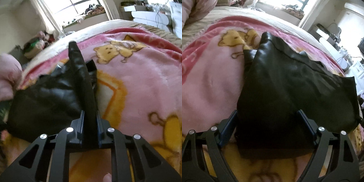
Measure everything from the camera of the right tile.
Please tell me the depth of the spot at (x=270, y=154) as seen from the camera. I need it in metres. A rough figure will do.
0.09
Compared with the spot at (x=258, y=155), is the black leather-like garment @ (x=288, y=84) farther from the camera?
yes
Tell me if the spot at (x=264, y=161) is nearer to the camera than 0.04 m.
no
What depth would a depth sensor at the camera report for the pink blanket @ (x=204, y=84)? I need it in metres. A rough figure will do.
0.11
